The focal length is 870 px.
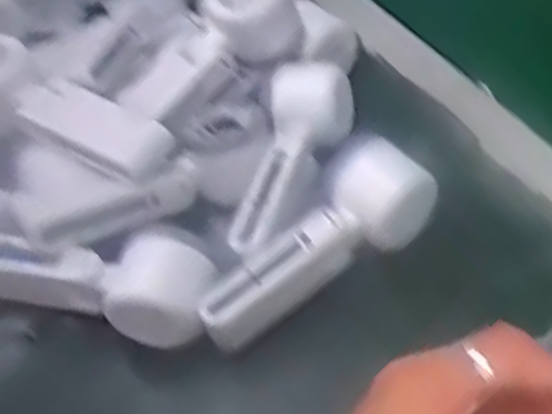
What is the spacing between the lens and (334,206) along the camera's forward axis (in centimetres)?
52.1

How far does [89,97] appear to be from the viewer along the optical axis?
58.3 cm

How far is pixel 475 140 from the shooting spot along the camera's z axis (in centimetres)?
57.6

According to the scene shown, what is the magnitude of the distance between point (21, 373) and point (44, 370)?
0.044 feet

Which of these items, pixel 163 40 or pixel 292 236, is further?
pixel 163 40

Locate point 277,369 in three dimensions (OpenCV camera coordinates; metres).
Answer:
(0.001, 0.099, 0.535)

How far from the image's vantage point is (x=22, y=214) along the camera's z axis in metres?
0.539

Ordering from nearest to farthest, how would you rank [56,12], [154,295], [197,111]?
1. [154,295]
2. [197,111]
3. [56,12]

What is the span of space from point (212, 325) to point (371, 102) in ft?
0.752

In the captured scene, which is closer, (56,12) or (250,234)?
(250,234)

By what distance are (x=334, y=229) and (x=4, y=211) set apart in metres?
0.196

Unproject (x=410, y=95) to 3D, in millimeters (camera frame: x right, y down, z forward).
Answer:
(103, -86, 657)

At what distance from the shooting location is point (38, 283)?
0.535 metres

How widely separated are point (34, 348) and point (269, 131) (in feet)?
0.642

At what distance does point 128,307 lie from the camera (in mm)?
511

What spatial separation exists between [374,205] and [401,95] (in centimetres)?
15.7

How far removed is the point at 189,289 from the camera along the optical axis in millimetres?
503

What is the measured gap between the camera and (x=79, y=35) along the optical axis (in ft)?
2.097

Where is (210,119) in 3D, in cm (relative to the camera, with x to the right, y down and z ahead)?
(-4.3, -5.7, 57.8)

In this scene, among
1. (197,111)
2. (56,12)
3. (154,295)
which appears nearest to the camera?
(154,295)

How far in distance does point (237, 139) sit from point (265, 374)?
0.148m

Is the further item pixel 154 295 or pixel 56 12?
pixel 56 12

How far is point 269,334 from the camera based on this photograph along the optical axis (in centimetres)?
52.7
